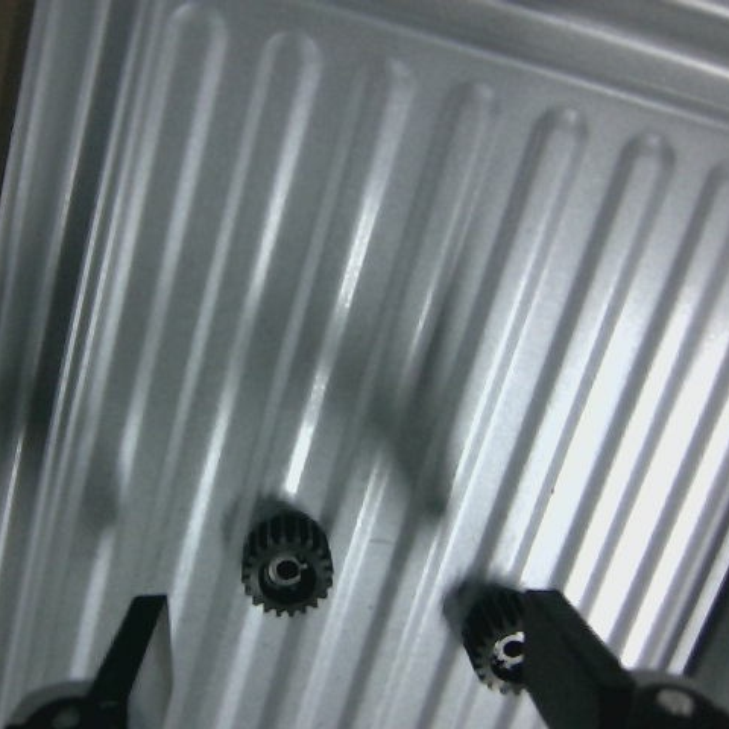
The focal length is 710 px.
**Question:** The small black bearing gear at pixel column 286, row 561 less wide than 3.2 centimeters?
[a] No
[b] Yes
**Answer:** b

